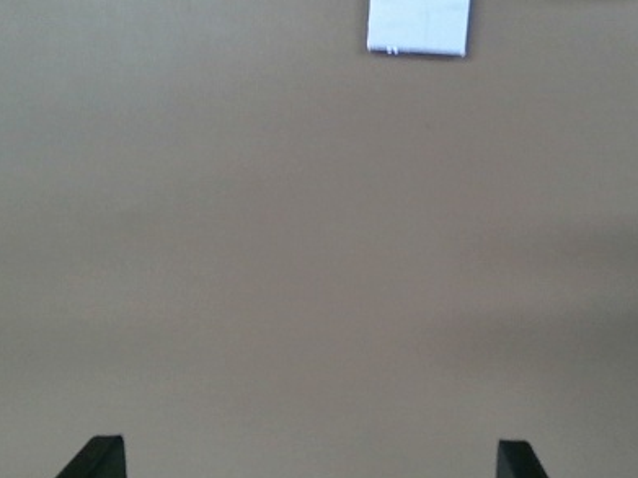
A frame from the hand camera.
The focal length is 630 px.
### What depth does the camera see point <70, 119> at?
53.8 cm

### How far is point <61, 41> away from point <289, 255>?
25.5 cm

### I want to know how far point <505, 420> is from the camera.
55.3 cm

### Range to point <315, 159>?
51.8 cm

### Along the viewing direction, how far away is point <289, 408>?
57.9 cm

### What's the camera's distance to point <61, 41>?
52.2 cm

